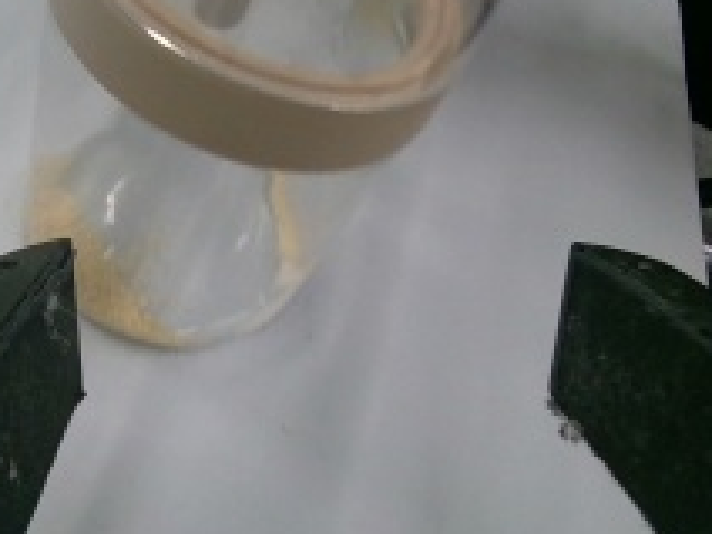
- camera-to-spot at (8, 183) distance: 7.3 inches.
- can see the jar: Yes.
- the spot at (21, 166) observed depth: 7.5 inches.
